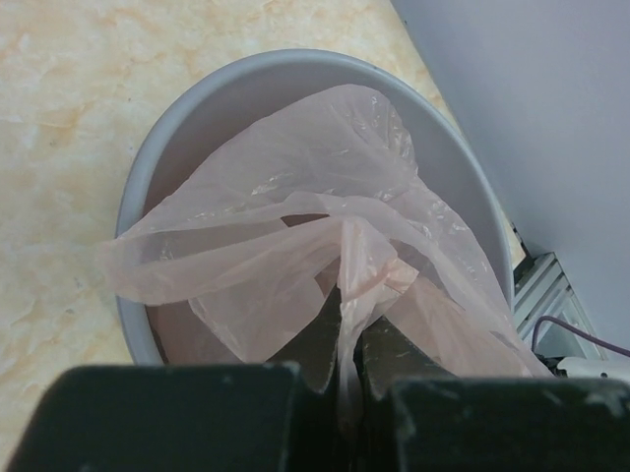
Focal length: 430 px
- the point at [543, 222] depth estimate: 0.75 meters.
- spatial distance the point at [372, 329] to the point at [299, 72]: 0.19 meters.
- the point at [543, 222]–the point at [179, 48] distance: 0.66 meters.
